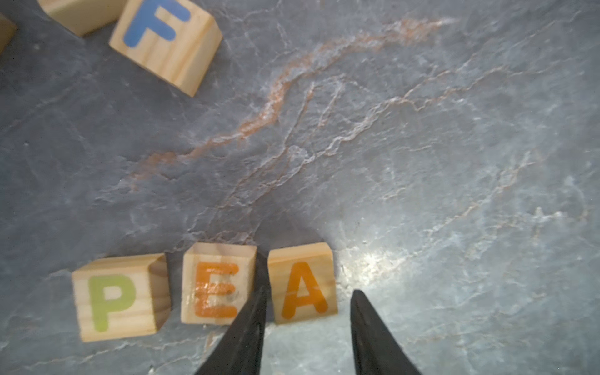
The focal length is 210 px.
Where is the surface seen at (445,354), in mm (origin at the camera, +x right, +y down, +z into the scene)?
(84, 94, 124)

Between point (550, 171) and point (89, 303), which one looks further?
point (550, 171)

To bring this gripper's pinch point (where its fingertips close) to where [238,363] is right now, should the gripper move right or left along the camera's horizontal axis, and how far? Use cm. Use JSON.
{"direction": "left", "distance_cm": 1.9}

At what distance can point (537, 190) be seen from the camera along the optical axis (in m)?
0.122

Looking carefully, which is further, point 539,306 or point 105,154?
point 539,306

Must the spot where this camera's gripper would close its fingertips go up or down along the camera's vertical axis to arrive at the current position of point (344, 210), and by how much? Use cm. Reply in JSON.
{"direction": "up", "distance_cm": 3.8}

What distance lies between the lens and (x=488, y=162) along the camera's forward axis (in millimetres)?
117

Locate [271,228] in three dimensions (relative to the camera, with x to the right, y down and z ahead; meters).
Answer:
(-0.016, 0.021, 0.107)

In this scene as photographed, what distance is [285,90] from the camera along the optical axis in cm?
10.2

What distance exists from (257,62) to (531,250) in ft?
0.601

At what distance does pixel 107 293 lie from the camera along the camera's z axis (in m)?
0.088

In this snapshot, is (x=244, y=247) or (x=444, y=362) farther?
(x=444, y=362)

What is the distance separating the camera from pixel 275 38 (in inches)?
3.94

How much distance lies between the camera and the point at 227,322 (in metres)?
0.094

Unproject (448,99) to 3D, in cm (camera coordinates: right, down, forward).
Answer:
(7.8, -4.2, 11.1)

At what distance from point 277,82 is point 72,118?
0.306ft

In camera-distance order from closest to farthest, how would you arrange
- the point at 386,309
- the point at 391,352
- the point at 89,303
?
the point at 391,352
the point at 89,303
the point at 386,309

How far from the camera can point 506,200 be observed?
120mm

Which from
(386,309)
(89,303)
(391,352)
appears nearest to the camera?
(391,352)

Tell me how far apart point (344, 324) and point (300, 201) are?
0.069 meters

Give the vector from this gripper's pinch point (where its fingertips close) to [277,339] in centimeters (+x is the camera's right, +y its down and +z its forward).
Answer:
(-1.3, 2.7, 1.7)

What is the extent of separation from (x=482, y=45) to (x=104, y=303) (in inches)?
8.40

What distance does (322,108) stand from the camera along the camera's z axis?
105 mm

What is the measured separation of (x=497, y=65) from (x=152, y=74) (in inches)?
6.89

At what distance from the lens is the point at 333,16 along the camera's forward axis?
102 millimetres

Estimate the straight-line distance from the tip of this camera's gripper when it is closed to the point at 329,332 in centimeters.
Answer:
3.5

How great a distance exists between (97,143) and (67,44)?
41 mm
